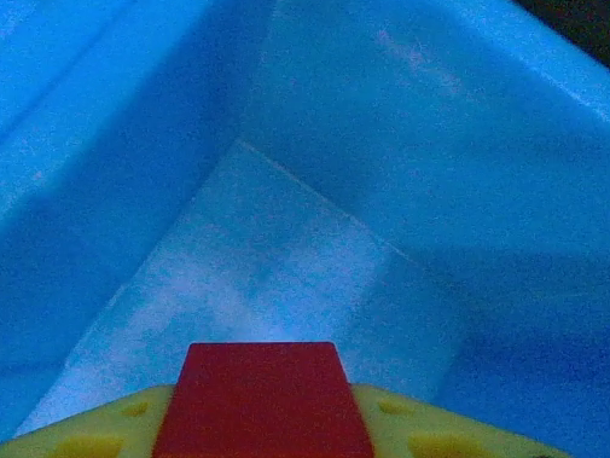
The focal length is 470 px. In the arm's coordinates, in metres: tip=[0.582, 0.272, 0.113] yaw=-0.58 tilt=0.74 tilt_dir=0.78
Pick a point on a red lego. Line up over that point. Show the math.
Red lego: at (262, 423)
Where the gripper would land: (262, 408)
Offset right in the image: about -0.004 m
Offset up in the image: about 0.000 m
Image right, in the arm's axes = (cos(yaw), sin(yaw)) = (cos(-0.58), sin(-0.58)) = (0.836, -0.548)
Image up, in the arm's axes = (-sin(yaw), cos(yaw)) = (0.548, 0.836)
Move = offset right * image right + offset up * image up = -0.004 * (0.836, -0.548) + 0.000 * (0.548, 0.836) = (-0.003, 0.002) m
Goal = tip + move = (0.582, 0.272) + (-0.003, 0.002) = (0.579, 0.274) m
Length of the move = sqrt((-0.003)^2 + 0.002^2) = 0.004 m
Lined up already (within 0.02 m)? 0.004 < 0.02, so yes
